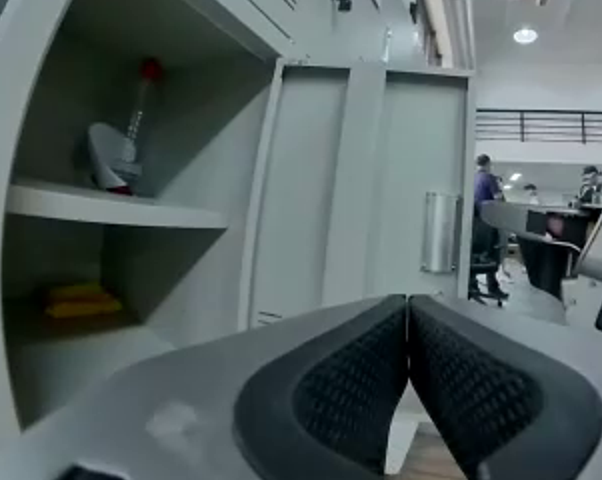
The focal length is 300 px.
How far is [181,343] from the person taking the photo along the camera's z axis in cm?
48.2

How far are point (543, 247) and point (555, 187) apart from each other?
20.457 feet

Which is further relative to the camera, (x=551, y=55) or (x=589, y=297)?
(x=551, y=55)

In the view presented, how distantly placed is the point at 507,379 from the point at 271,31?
394 millimetres

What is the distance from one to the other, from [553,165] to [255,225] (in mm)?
6437

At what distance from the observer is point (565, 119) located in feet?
13.54

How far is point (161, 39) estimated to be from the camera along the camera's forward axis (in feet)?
1.20

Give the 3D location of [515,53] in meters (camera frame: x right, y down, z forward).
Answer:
(4.051, -3.525, 4.072)

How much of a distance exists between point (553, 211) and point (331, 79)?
0.29 meters

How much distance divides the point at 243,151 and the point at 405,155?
217 millimetres

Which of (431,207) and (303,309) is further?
(303,309)

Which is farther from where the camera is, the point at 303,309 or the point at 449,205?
the point at 303,309

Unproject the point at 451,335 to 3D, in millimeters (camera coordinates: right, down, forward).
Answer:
(41, 30, 83)

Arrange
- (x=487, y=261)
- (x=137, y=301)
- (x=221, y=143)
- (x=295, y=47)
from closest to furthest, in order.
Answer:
(x=295, y=47) → (x=221, y=143) → (x=137, y=301) → (x=487, y=261)

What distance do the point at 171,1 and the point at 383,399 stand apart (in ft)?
1.21

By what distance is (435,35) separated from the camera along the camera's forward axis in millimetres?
4383

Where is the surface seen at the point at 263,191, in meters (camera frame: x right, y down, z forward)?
(-0.046, -0.057, 0.370)

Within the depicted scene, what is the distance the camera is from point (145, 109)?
0.51 m

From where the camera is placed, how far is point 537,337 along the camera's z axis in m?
0.06

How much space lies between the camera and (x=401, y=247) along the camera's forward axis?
0.33m

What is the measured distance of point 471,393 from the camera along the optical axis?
7.4cm

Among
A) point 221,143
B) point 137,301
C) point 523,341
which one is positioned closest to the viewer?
point 523,341

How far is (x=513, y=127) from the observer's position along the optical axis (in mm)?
4799
